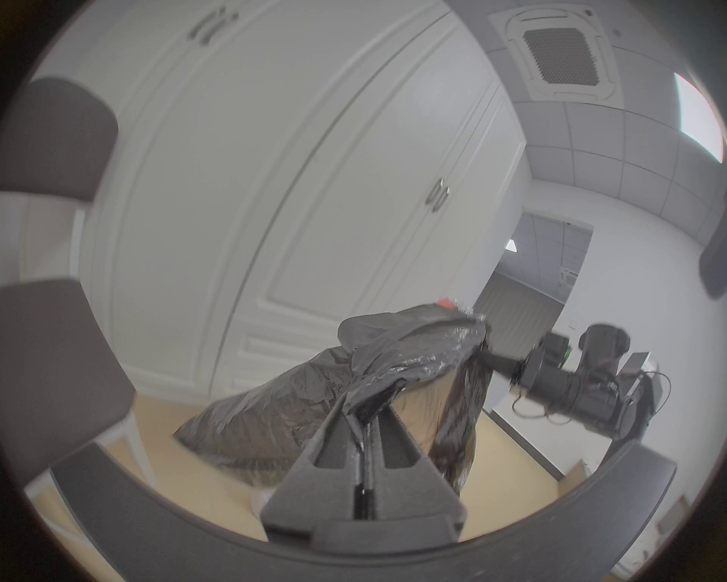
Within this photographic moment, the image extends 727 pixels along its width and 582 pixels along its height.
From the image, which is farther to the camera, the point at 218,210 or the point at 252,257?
the point at 252,257

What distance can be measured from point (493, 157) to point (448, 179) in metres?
0.331

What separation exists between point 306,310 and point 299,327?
0.059 meters

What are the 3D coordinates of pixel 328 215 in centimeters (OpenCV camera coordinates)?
(-8.9, -19.2, 46.9)

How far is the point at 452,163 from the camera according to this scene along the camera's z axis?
57.2 cm

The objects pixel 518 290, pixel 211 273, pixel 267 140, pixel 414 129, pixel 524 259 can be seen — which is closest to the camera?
pixel 267 140

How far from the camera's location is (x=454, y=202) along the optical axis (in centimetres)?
65.1

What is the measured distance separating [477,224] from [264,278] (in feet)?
2.824

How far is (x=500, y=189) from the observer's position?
755 millimetres

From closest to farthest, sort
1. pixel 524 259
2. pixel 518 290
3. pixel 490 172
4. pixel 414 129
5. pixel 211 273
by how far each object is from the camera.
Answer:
pixel 211 273, pixel 414 129, pixel 490 172, pixel 524 259, pixel 518 290

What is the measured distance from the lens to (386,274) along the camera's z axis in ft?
2.128

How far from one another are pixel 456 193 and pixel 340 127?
472mm

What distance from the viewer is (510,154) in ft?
2.281

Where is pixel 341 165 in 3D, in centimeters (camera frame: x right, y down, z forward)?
(-5.3, -30.6, 42.7)

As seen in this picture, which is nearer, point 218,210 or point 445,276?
point 218,210

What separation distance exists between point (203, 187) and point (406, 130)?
53.2 centimetres

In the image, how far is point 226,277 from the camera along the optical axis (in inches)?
16.15

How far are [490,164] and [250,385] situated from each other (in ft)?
4.171

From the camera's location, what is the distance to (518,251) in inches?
150.57

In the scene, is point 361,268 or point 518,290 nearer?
point 361,268

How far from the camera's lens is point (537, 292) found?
456.9 cm

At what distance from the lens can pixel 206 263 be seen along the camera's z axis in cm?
37.2

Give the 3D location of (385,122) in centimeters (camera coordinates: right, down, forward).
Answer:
(5.8, -44.6, 41.7)
